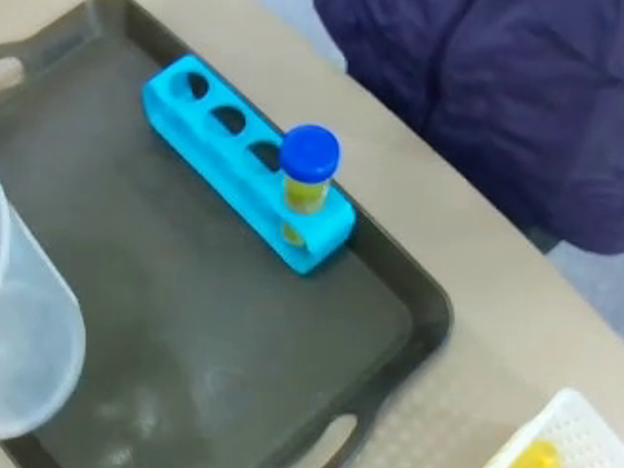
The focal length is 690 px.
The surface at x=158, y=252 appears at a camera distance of 0.477 m.
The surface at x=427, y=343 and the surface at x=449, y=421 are 0.057 m apart.
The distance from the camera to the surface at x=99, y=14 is 0.540 m.
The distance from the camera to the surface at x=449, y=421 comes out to 0.455 m.
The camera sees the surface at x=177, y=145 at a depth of 0.498 m.
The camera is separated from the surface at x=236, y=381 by 0.447 m.
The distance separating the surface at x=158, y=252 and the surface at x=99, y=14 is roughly 0.218 m.
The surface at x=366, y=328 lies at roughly 0.470 m from the camera.
